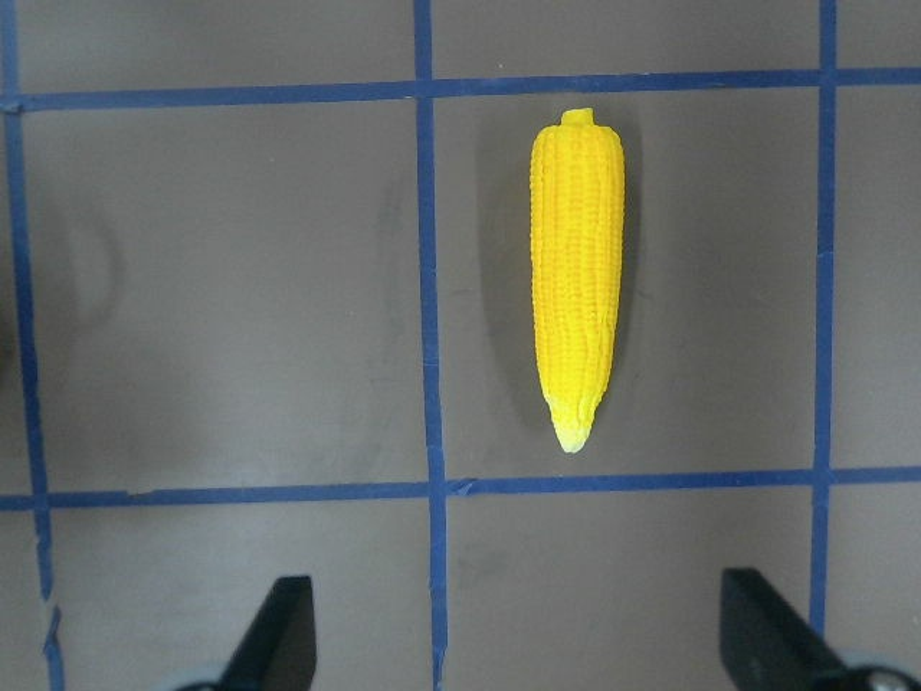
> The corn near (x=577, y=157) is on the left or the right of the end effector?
right
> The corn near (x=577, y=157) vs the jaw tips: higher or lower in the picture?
higher
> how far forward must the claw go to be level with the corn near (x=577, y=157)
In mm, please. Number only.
207
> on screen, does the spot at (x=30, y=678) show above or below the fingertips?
below
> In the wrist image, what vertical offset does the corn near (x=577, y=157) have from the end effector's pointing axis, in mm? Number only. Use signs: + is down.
-137
